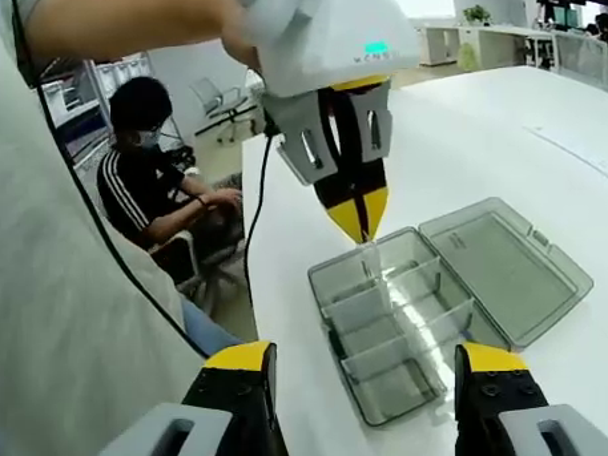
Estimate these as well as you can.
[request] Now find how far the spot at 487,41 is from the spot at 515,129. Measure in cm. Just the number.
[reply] 359.7
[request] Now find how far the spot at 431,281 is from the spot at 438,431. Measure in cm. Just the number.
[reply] 14.2
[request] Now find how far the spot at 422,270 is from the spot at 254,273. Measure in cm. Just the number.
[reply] 21.7
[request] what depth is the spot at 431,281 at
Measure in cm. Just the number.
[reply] 24.6
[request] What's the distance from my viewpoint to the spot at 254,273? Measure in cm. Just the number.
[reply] 36.5
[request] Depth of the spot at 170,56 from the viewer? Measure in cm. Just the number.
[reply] 334.1
